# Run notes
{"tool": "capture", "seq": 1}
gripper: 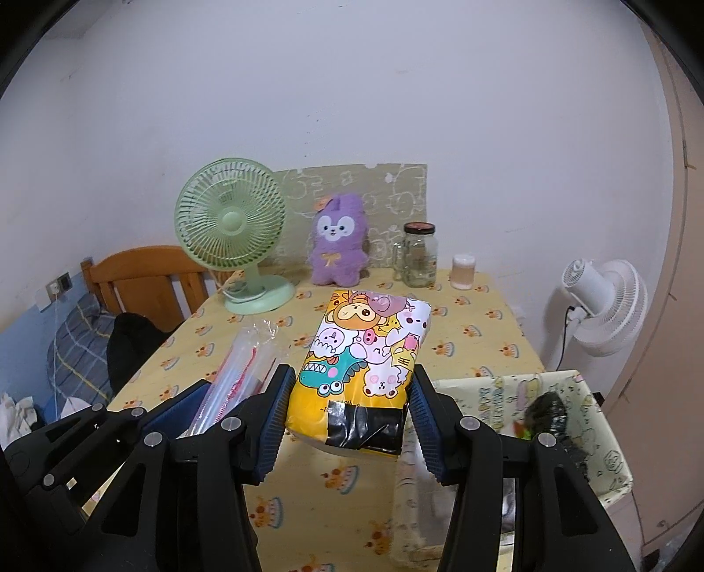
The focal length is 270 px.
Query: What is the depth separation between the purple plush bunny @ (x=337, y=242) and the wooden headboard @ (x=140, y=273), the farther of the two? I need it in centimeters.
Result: Roughly 19.6 cm
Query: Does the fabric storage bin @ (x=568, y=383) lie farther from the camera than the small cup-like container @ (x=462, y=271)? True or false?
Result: False
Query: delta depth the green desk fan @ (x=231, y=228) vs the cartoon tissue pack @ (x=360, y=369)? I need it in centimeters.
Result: Roughly 31.7 cm
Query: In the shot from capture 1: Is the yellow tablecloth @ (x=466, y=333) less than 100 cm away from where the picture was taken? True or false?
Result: True
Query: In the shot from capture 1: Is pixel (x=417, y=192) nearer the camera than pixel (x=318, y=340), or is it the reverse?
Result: Pixel (x=318, y=340)
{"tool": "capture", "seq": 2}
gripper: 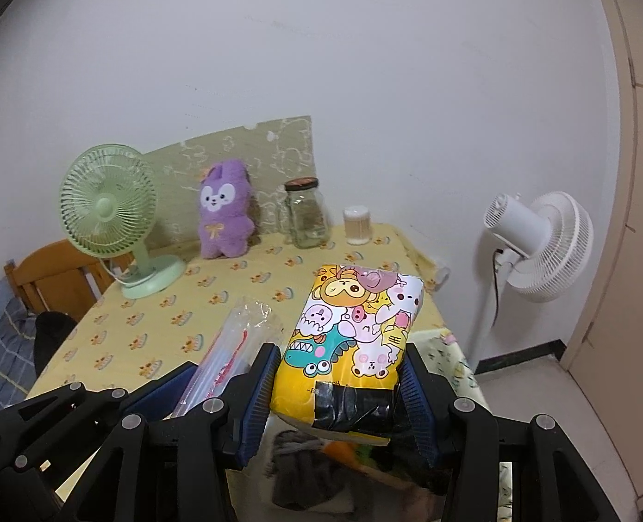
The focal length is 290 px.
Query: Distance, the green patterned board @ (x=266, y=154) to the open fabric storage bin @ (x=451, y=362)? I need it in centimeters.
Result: Roughly 59.6 cm
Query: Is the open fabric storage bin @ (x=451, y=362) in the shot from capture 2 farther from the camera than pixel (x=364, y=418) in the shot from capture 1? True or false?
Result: True
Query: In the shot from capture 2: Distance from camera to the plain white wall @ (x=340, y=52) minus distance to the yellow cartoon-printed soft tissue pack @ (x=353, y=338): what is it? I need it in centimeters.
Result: Roughly 41.2 cm
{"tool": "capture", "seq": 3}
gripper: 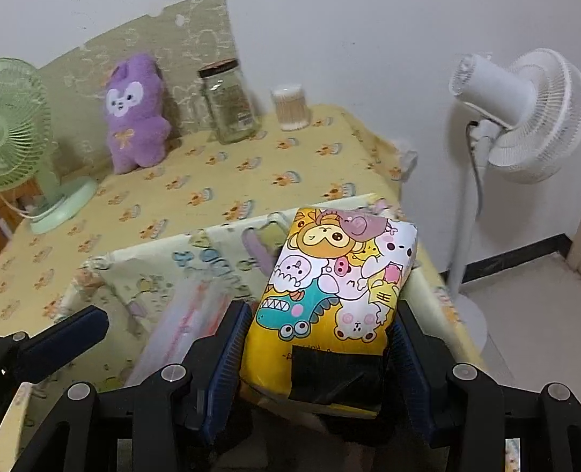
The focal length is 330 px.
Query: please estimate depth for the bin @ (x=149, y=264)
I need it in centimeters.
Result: Roughly 18.7 cm
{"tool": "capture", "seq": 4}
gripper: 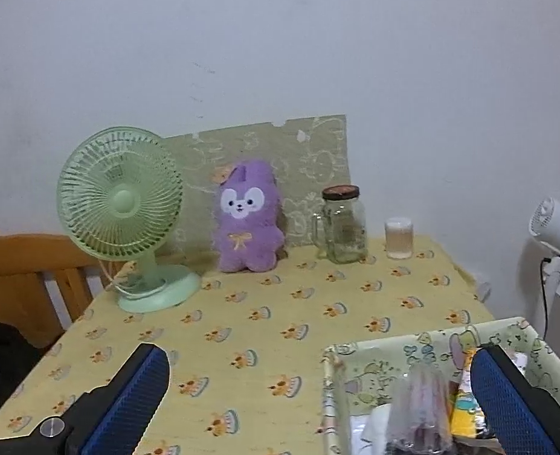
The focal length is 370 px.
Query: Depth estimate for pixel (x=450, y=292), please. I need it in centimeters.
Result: Roughly 53.8 cm
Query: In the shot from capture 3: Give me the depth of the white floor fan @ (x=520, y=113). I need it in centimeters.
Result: Roughly 46.4 cm
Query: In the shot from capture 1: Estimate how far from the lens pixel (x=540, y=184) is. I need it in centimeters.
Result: Roughly 54.3 cm
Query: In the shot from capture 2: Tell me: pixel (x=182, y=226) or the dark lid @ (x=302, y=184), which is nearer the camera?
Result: The dark lid @ (x=302, y=184)
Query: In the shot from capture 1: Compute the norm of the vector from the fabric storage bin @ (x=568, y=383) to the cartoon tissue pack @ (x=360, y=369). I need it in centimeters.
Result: Roughly 25.3 cm
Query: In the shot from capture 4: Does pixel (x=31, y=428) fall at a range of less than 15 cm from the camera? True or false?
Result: False
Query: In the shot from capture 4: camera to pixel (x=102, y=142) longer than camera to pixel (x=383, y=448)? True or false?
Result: True
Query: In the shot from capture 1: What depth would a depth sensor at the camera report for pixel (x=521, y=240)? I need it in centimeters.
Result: Roughly 62.9 cm
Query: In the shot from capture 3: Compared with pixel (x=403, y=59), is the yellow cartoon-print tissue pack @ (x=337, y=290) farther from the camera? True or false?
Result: False
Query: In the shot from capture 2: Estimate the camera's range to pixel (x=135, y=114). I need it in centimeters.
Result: Roughly 55.4 cm
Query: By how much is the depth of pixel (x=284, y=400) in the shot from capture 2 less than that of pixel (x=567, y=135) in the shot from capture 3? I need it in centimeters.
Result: 28.4 cm
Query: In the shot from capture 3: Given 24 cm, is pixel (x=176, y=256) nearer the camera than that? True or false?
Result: True
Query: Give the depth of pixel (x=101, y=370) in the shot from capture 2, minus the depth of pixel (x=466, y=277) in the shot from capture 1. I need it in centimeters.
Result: -25.5 cm
